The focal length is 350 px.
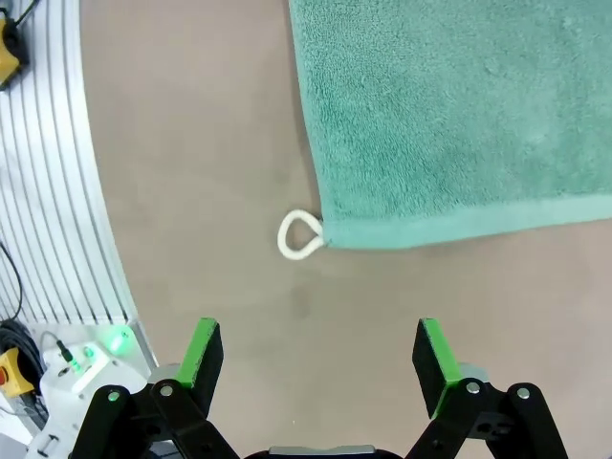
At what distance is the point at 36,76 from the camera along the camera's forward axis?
1.011 feet

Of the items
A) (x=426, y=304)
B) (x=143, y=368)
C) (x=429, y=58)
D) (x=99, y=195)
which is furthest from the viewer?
(x=143, y=368)

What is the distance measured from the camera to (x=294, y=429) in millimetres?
270

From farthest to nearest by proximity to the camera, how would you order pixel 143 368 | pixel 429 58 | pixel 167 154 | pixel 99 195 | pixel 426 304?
pixel 143 368 > pixel 99 195 > pixel 426 304 > pixel 167 154 > pixel 429 58

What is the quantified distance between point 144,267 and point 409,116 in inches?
7.79

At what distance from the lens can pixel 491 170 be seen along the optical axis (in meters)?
0.188

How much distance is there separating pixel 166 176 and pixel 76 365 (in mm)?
360

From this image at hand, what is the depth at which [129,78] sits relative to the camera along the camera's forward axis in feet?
0.595

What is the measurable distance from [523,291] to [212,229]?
0.715 feet

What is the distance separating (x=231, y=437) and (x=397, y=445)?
153mm

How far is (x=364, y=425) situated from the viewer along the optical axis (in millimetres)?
263

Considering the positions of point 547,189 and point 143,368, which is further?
point 143,368

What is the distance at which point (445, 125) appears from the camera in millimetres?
181

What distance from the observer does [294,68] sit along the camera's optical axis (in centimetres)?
17.7

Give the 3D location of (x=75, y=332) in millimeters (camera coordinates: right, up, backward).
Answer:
(-333, -135, -406)

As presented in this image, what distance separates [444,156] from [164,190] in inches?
6.73

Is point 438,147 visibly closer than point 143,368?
Yes

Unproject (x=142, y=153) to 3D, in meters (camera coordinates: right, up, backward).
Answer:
(-0.104, 0.053, -0.197)

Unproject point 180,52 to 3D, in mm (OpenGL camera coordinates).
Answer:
(-75, 110, -176)

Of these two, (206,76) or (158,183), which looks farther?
(158,183)

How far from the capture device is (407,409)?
0.254 meters

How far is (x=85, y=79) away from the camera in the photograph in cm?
18.1

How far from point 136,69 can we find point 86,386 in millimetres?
394
